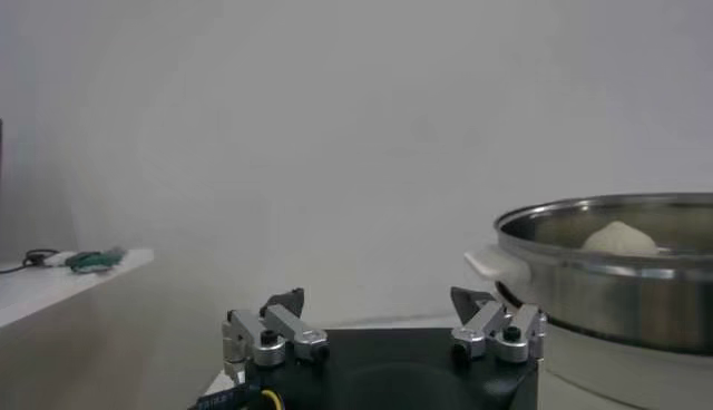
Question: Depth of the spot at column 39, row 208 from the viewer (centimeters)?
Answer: 70.9 cm.

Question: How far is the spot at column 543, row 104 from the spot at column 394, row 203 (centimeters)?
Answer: 30.9 cm.

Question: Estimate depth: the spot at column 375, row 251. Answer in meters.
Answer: 0.689 m.

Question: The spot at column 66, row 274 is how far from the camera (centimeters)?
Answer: 49.3 cm.

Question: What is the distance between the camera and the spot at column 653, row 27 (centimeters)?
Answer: 60.6 cm.

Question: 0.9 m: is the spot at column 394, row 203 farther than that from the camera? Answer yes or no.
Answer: No.

